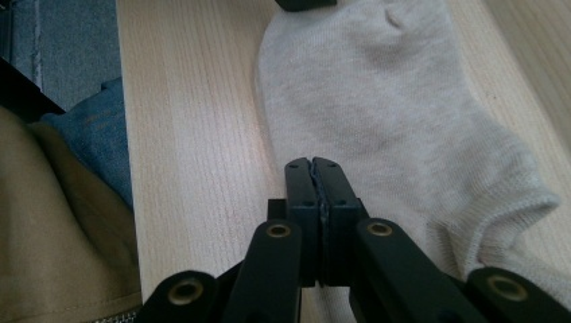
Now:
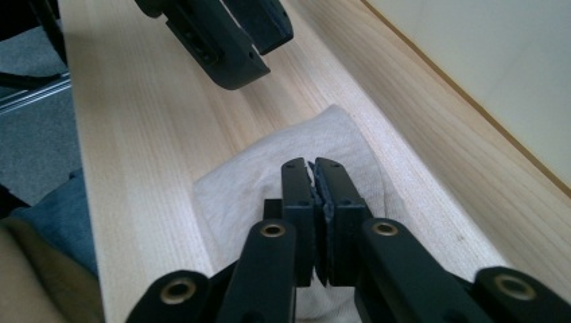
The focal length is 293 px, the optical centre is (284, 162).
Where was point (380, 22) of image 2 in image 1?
out of view
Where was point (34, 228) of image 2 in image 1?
[65, 139]
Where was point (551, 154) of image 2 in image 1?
out of view
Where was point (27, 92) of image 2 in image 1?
out of view
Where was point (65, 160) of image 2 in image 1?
[102, 60]
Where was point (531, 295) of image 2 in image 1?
on the gripper
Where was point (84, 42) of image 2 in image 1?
out of view
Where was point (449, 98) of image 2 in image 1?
out of view
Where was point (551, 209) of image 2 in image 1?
out of view
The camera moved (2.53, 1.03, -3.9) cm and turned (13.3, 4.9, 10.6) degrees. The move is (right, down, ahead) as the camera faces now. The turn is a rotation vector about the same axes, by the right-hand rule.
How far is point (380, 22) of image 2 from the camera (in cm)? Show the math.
Same point in image 1: out of view, so can't triangulate
Depth by eye: about 19.8 cm
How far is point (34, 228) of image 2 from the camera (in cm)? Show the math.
Same point in image 1: (65, 139)
Lens distortion: small
Corrected for the turn = (65, 139) rotated by (-13.3, -4.9, -10.6) degrees = (23, 256)
Shift in y = 256 - 228 = 28 px
Pixels from centre = 256 - 162 = 94 px
Depth = (focal length * move down - pixels from centre * move ahead) / shift = (293 * 1.03 - 94 * (-3.9)) / 28 = (301.79 - (-366.6)) / 28 = 668.39 / 28 = 23.9 cm
